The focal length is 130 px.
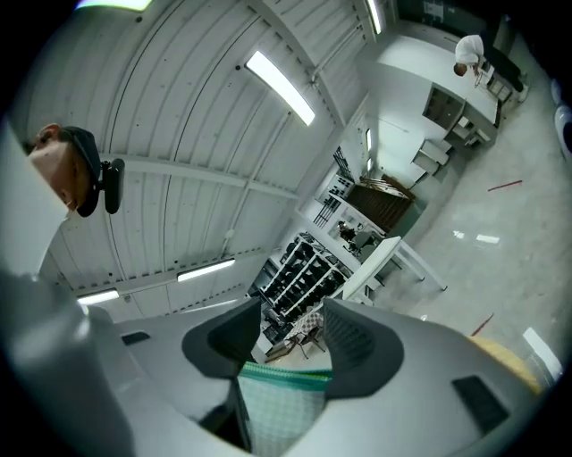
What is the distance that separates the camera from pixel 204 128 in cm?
115.7

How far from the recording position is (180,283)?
7.925ft

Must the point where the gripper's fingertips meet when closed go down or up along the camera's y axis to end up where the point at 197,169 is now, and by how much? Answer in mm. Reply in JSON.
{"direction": "up", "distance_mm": 790}

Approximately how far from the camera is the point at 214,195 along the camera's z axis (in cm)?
187.5

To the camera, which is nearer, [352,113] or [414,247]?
[414,247]

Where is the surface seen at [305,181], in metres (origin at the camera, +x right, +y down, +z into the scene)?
(0.407, -1.268, 3.199)

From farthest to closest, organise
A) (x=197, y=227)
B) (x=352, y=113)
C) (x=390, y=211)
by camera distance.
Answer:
(x=390, y=211), (x=352, y=113), (x=197, y=227)

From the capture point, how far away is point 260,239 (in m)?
3.789

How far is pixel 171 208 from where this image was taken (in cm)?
146.6

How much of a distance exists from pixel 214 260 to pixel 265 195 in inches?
74.44

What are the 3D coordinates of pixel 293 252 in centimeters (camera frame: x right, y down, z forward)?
(10.5, 42.0, 290.6)

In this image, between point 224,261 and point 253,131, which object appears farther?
point 224,261

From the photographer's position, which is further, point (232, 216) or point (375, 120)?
point (375, 120)

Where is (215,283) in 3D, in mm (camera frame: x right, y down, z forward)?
(-2119, 1472, 3521)

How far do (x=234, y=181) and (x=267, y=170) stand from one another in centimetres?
79.5

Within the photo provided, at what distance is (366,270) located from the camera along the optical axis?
4.149 ft

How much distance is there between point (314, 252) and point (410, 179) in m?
5.398

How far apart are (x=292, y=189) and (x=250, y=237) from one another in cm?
161.3

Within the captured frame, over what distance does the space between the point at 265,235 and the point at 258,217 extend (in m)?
0.892

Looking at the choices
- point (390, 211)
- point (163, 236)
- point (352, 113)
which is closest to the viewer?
point (163, 236)

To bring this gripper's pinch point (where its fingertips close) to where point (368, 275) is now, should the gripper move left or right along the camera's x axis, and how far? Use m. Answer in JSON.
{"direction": "right", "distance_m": 0.761}

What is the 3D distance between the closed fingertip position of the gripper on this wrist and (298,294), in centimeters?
323.8

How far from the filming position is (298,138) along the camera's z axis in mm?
2253

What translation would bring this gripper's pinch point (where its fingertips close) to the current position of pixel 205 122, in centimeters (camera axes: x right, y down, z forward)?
(-92.6, -128.6, 100.8)

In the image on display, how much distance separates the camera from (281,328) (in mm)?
4866

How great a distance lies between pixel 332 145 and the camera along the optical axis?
9.021ft

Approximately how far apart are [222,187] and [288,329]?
549.5 centimetres
